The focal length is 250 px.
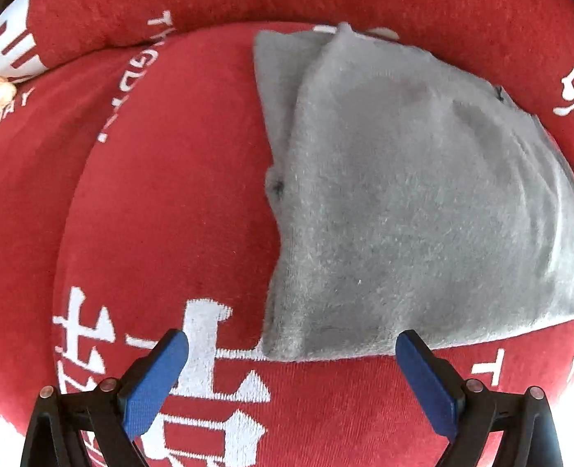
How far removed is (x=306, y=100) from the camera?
137 millimetres

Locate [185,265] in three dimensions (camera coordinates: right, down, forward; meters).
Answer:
(-0.053, 0.016, 0.123)

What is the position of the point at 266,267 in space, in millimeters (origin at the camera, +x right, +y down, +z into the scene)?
(-10, 17, 123)

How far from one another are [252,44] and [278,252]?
0.192 m

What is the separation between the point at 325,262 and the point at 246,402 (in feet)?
0.265

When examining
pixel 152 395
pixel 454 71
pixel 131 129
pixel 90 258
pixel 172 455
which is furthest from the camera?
pixel 454 71

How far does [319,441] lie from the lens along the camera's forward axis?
0.330ft

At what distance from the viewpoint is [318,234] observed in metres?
0.117

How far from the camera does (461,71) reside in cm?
19.6

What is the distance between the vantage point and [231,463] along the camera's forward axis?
0.096 m

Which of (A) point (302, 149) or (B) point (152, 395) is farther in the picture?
(A) point (302, 149)

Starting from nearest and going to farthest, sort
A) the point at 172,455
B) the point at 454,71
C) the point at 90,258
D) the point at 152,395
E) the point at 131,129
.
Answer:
1. the point at 152,395
2. the point at 172,455
3. the point at 90,258
4. the point at 131,129
5. the point at 454,71

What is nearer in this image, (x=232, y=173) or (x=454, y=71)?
(x=232, y=173)

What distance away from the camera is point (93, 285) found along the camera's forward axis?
121 millimetres

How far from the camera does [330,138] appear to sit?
12.9 cm

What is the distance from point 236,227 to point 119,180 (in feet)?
0.316

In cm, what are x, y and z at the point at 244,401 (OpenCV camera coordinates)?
(-2.2, 8.3, 10.5)

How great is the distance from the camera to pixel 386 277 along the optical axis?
11.5 cm

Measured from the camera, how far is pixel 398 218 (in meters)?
0.124

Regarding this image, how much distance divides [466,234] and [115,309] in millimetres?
213

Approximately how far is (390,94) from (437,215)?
9.6cm

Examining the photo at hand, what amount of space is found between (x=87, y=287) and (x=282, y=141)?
149 millimetres
